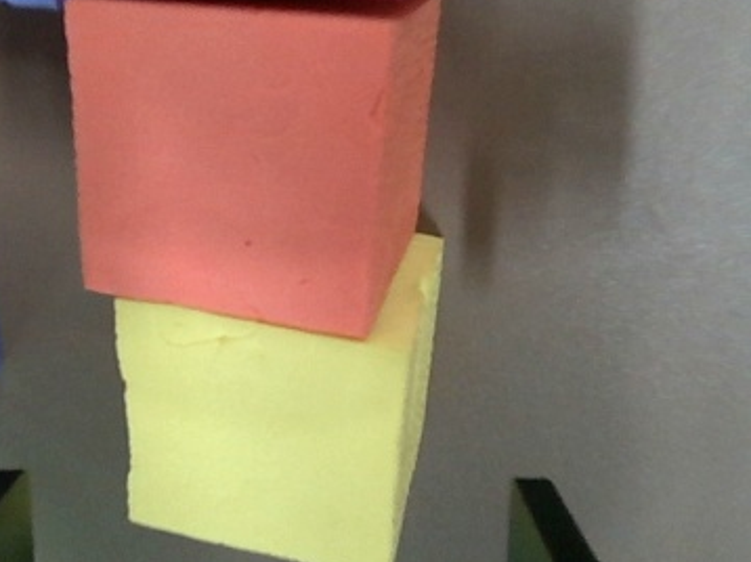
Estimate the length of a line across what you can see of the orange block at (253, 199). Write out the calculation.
True size ~ 6.0 cm
Endpoints: (252, 2), (254, 320)
Size in the image = sqrt((254 - 252)**2 + (320 - 2)**2) = 318 px
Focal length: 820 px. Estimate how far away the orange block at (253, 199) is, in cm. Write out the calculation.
Distance = focal length * true size / size in the image = 820 * 6.0 / 318 = 15.5 cm
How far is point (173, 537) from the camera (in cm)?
26.6
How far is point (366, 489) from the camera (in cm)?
17.0
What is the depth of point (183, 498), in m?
0.182
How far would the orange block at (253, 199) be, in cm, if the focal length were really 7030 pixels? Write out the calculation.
Distance = focal length * true size / size in the image = 7030 * 6.0 / 318 = 132.6 cm
